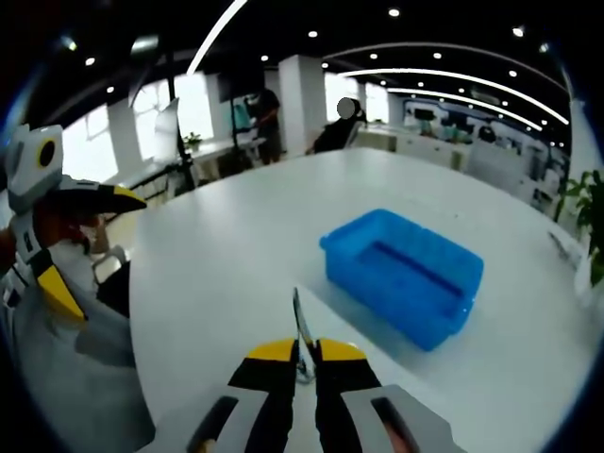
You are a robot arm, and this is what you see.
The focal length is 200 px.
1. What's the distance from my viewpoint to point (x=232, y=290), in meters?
Depth: 0.239 meters.
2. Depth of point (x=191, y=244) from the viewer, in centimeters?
I'd estimate 33.2 centimeters.
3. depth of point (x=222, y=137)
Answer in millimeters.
The camera is 3385 millimeters from point (x=222, y=137).
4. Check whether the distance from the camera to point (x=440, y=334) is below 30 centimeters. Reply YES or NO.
YES
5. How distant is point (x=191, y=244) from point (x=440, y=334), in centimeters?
Just about 39.5 centimeters.
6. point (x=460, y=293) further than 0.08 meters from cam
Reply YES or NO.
YES
